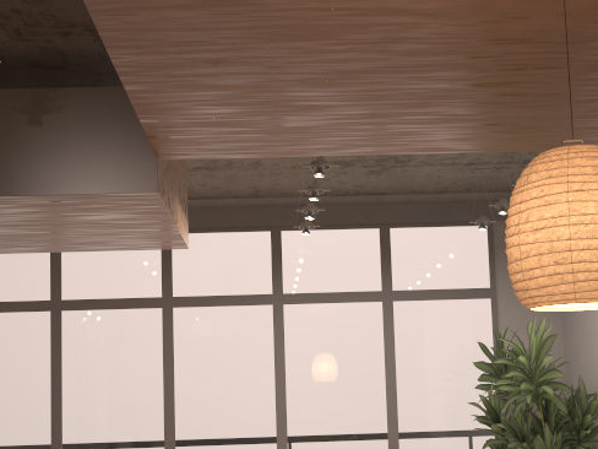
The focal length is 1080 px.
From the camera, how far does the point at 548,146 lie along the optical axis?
566cm

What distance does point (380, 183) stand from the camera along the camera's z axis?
963cm

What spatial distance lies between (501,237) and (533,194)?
7347 mm

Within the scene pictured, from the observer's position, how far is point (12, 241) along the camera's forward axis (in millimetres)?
7164

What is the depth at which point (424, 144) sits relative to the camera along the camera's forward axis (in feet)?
18.1

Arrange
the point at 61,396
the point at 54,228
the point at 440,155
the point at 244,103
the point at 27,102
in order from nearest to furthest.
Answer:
the point at 244,103, the point at 27,102, the point at 54,228, the point at 440,155, the point at 61,396

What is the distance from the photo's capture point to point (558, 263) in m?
2.85

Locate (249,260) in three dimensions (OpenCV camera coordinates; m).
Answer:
(-0.46, 0.34, 10.06)

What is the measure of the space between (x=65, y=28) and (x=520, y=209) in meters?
3.19

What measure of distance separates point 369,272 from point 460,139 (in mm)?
4727

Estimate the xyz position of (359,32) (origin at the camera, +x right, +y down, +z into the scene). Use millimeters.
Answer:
(213, -669, 3805)

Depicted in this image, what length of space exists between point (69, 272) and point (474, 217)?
3.81 metres

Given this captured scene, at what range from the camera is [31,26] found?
5.41m

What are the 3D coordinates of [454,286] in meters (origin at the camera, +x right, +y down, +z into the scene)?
(1.45, 0.58, 10.07)

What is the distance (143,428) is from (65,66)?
462 centimetres

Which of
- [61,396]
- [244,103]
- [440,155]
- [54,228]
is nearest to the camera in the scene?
[244,103]

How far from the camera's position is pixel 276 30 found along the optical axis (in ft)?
12.3

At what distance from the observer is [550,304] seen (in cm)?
291

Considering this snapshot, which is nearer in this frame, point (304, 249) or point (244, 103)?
point (244, 103)

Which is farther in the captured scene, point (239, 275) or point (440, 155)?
point (239, 275)

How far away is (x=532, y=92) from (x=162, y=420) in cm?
611

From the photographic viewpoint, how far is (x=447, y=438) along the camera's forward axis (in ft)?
32.3

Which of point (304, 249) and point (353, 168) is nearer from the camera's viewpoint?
point (353, 168)
